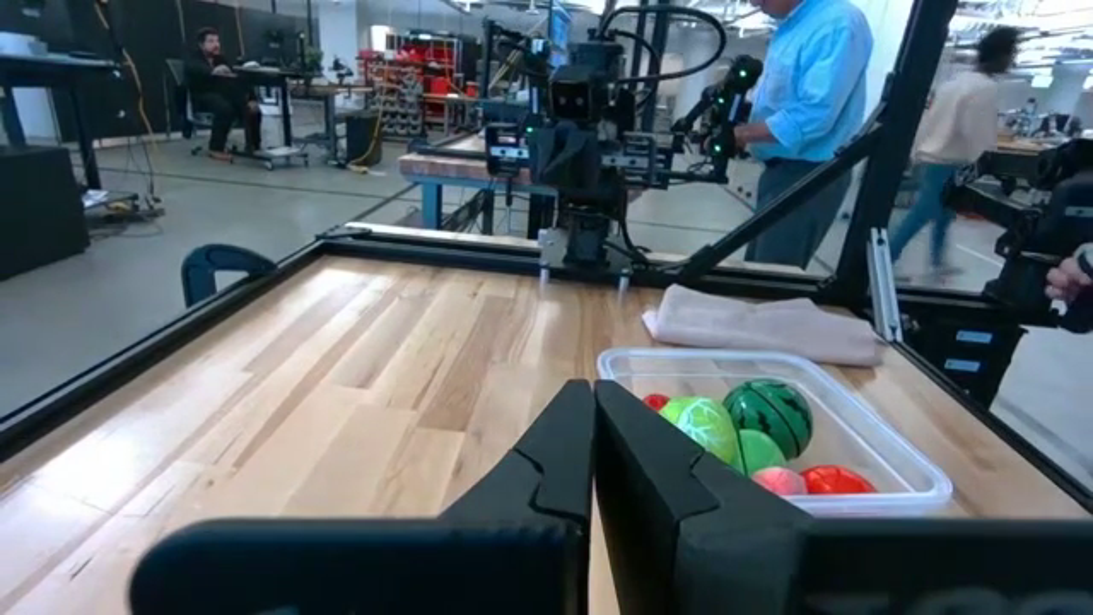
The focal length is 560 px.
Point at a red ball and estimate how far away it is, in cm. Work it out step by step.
Location: (829, 479)
Edges: (805, 480), (865, 480)
Size in the image = 865 - 805 = 60 px
True size ≈ 3.3 cm
Distance = focal length * true size / size in the image = 560 * 3.3 / 60 = 30.8 cm
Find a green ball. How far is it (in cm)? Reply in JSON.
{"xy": [764, 402], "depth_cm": 37.6}
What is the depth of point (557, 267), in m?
0.751
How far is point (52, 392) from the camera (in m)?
0.383
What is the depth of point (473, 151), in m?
1.966
